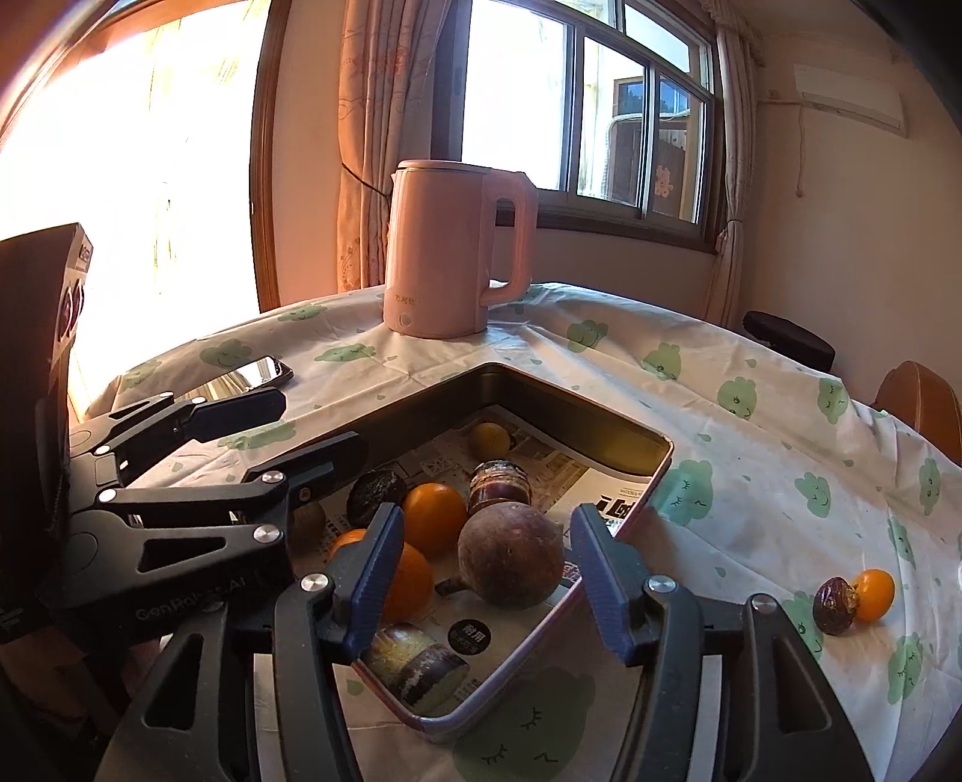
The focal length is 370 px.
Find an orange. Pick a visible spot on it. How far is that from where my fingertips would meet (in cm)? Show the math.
Where the fingertips would meet: pixel (488, 516), depth ≈ 12.9 cm
Orange: pixel (436, 514), depth ≈ 17.1 cm
Ahead = object depth - fingertip depth = 17.1 - 12.9 = 4.2 cm
Right of the fingertips ≈ -2.4 cm
Down from the fingertips ≈ 1.1 cm
Straight-line distance = √(ahead² + right² + down²) = √(4.2² + (-2.4)² + 1.1²) = 5.0 cm
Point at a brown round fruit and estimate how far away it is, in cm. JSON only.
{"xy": [509, 547], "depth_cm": 13.7}
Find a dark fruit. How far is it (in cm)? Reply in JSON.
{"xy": [376, 487], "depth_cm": 18.4}
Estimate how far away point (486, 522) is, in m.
0.149
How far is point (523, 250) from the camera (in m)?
0.388
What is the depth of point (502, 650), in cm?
13.6
